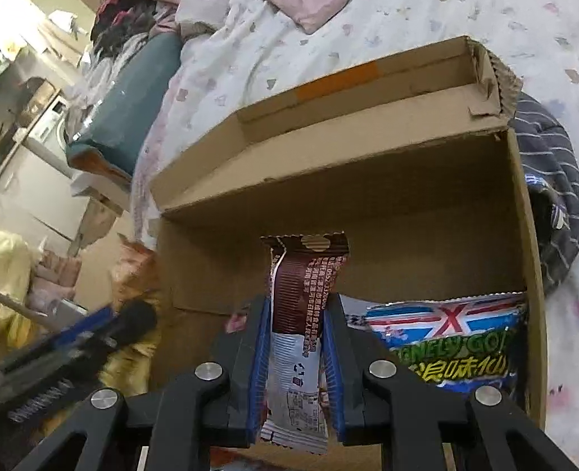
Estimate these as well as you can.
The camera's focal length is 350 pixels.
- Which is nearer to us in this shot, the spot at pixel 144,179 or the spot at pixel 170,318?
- Of the spot at pixel 144,179 and the spot at pixel 170,318, the camera is closer to the spot at pixel 170,318.
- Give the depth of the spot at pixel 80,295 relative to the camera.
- Measured from the camera, the spot at pixel 80,295 is 189.4 centimetres away.
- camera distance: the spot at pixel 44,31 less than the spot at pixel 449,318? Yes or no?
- no
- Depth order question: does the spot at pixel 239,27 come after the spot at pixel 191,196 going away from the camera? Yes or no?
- yes
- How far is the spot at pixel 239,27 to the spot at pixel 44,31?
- Measured point to point, the spot at pixel 239,27 and the spot at pixel 44,31 are 274.6 centimetres apart.
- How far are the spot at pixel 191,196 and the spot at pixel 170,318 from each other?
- Straight-line distance, the spot at pixel 191,196 to the spot at pixel 170,318: 10.9 centimetres.
